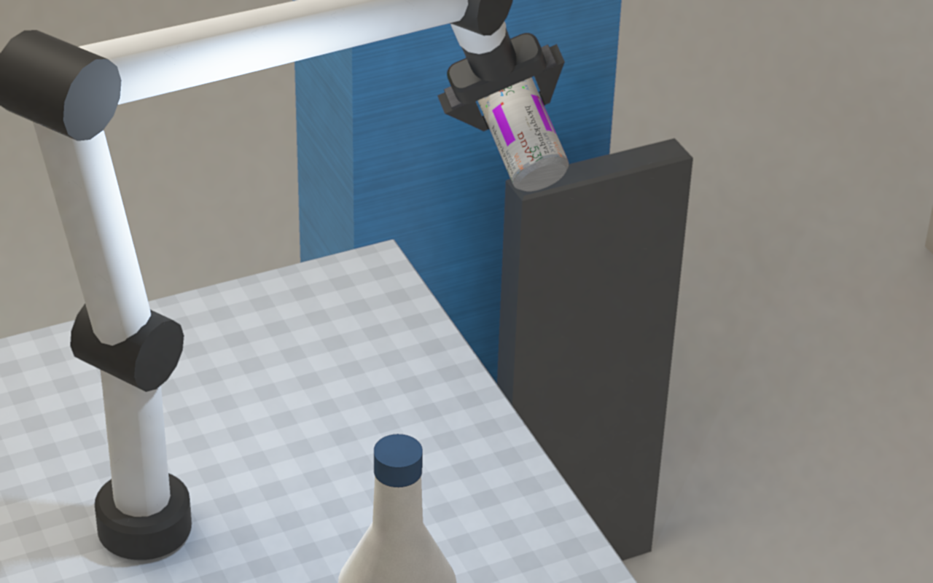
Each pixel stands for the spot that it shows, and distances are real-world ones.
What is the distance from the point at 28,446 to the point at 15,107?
17.72 inches

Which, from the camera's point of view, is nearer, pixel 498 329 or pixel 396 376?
pixel 396 376

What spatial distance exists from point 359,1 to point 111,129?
2243mm

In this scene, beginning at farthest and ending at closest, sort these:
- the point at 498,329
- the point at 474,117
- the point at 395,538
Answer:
1. the point at 498,329
2. the point at 474,117
3. the point at 395,538

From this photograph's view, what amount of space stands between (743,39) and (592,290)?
5.023 feet

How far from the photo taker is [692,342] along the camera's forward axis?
3.388m

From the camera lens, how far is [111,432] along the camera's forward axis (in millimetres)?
1621

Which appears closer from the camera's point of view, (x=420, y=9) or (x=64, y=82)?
(x=64, y=82)

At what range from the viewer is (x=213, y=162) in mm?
3738

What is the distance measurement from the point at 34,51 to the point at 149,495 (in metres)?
0.405

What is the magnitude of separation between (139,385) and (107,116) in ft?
0.763

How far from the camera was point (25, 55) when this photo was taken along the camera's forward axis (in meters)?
1.390

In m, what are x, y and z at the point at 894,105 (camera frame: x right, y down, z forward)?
(0.764, -0.332, 3.926)

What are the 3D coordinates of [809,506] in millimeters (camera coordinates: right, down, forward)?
(485, 303, 3109)

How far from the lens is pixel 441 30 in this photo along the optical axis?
2501mm

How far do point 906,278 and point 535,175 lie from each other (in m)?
1.700

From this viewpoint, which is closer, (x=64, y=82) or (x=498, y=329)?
(x=64, y=82)

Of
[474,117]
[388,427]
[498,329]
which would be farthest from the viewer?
[498,329]

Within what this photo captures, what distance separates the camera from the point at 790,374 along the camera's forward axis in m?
3.334

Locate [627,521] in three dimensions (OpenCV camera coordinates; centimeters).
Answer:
(21.7, 31.0, 296.4)

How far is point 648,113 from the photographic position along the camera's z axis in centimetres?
388.7

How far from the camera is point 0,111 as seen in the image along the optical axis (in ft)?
12.611

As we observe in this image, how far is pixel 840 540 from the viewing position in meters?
3.057
